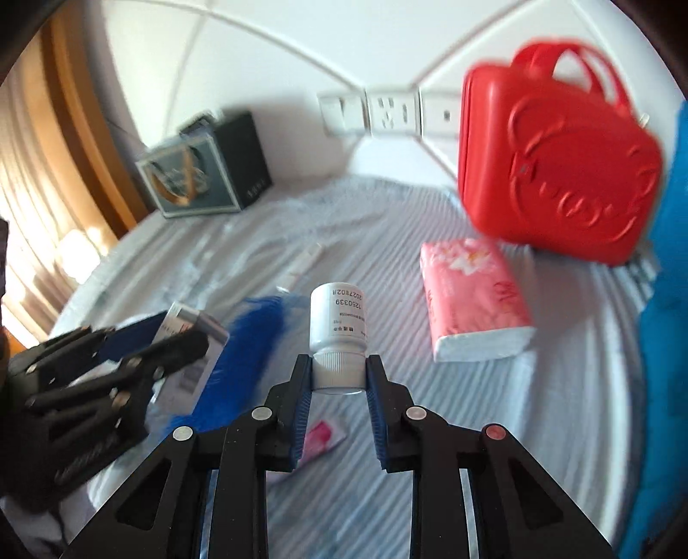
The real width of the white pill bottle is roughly 1.0 in.
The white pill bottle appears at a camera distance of 4.7 in.
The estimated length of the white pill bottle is 2.0 in.
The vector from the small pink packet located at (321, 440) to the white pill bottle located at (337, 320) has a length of 5.4 in.
